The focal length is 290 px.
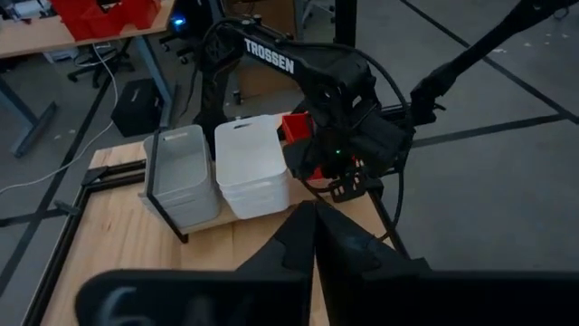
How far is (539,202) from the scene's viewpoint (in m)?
1.566

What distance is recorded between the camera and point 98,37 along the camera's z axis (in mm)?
1844

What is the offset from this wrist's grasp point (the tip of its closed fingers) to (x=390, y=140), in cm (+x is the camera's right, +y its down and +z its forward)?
(11.9, -5.2, 27.1)

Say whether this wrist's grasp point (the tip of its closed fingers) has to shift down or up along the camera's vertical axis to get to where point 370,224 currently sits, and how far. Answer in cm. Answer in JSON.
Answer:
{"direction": "down", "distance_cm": 11.0}

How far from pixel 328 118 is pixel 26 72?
4.536 m

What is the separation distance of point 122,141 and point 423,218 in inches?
89.43

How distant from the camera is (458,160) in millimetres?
1829

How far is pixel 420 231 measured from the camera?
1520 millimetres

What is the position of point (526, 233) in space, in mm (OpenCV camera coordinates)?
(1178, 338, 1455)

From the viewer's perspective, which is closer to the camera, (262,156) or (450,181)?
(262,156)

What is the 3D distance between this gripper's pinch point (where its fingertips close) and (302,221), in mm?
25

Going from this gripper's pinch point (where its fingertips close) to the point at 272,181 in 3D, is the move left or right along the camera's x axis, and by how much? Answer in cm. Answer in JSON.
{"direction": "left", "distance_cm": 4.8}

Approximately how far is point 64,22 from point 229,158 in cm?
186.7

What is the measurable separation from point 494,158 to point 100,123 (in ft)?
10.043

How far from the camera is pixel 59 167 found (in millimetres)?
2207

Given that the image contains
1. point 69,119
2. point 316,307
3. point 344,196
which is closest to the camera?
point 344,196

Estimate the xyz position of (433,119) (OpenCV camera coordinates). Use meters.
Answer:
(0.413, -0.133, 0.846)

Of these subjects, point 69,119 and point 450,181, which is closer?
point 450,181

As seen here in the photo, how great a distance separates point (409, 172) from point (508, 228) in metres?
0.573

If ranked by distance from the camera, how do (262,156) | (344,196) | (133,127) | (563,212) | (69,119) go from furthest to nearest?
(69,119), (133,127), (563,212), (262,156), (344,196)

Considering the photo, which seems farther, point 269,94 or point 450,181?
point 269,94

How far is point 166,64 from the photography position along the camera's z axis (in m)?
3.241

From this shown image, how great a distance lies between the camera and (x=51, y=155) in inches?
91.54

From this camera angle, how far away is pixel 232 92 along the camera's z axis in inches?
101.09

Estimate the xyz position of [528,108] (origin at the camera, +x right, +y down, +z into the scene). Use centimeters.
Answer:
(173.1, -42.0, 211.3)

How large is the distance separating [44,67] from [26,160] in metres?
1.888

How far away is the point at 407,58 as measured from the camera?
2.772 meters
